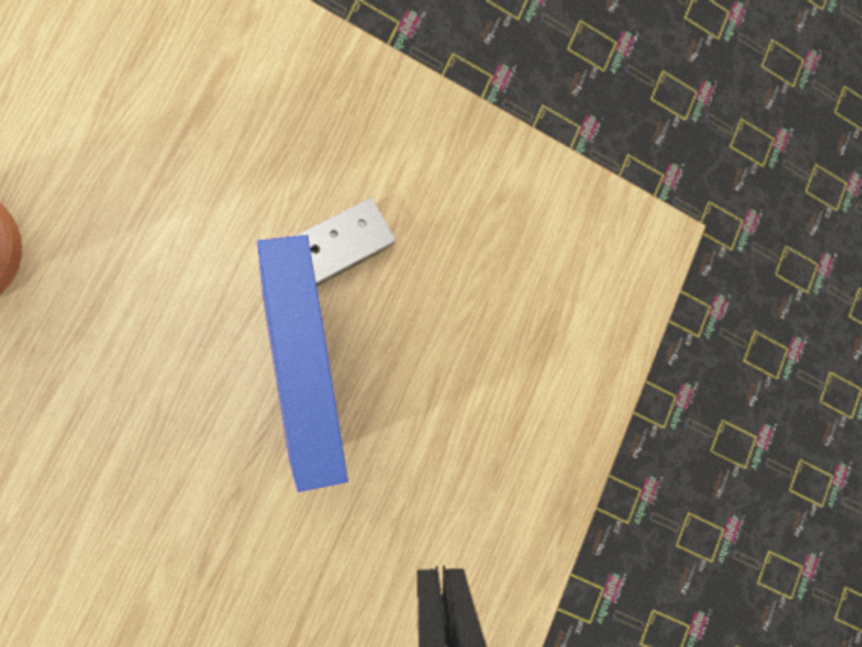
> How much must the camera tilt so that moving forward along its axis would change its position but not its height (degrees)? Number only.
74
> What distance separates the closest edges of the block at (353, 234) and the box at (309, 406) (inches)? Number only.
0.4
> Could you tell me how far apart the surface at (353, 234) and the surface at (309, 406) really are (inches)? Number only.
7.6
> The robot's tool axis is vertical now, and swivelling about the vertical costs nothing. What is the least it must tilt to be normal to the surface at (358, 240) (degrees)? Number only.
0
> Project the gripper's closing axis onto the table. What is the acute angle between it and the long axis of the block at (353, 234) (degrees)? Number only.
29
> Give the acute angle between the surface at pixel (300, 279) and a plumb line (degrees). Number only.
90
